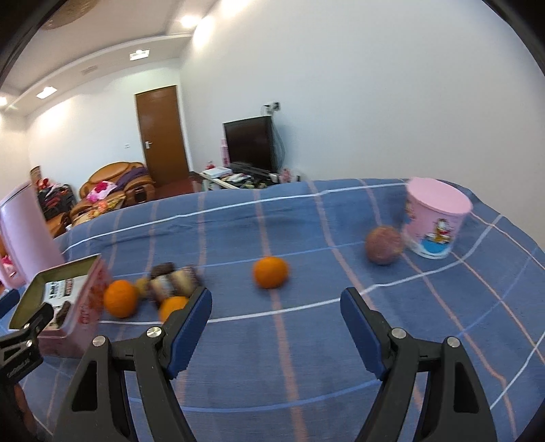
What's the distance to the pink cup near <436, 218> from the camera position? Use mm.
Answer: 197
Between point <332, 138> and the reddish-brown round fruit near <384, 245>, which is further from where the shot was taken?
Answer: point <332, 138>
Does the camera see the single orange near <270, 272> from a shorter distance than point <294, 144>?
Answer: Yes
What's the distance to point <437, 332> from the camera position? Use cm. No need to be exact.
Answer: 14
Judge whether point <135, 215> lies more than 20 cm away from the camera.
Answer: Yes
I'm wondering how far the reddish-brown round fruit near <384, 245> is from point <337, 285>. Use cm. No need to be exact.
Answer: 7
